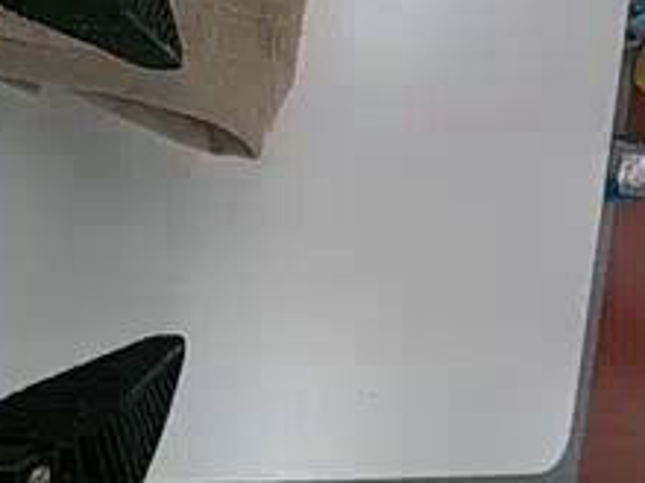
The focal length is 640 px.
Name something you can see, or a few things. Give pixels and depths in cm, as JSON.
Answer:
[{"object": "towel", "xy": [233, 13], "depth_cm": 29.6}]

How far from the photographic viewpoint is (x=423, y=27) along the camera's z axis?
0.417 metres

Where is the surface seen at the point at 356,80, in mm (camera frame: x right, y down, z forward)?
(21, -99, 385)

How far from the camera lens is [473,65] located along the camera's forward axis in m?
0.448

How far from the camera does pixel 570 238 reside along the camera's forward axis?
0.525m

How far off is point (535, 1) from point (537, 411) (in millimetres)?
335

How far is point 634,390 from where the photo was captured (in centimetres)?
239.5

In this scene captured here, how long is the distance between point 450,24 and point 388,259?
0.564 ft

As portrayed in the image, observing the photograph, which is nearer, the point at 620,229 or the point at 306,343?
the point at 306,343

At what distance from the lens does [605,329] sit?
2222mm

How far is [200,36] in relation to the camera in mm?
286

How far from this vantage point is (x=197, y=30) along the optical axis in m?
0.286

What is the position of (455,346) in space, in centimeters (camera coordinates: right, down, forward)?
(9.5, 7.4, 44.5)

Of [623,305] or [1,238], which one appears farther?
[623,305]

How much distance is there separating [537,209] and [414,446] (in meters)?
0.210

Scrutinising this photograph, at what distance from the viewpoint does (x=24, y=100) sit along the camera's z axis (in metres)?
0.284

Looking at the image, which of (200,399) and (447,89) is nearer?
(200,399)

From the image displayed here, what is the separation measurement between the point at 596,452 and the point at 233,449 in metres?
2.234
